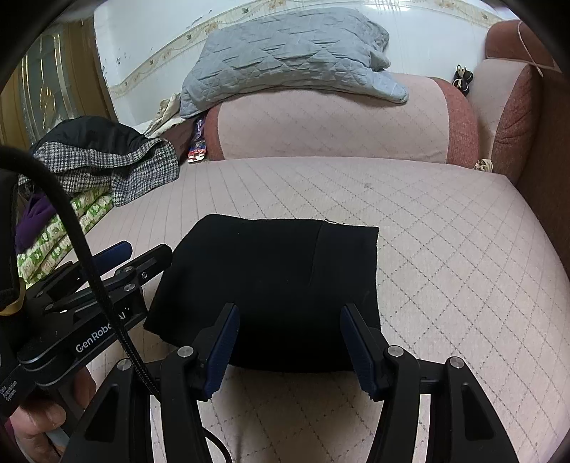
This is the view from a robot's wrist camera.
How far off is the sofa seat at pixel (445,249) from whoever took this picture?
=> Approx. 215 mm.
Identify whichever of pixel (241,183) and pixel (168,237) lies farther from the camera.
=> Pixel (241,183).
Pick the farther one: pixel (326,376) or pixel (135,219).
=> Pixel (135,219).
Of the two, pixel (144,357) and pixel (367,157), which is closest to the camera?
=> Pixel (144,357).
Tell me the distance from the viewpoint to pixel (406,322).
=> Approx. 171 mm.
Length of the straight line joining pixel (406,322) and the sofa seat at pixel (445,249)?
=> Approx. 116 mm.
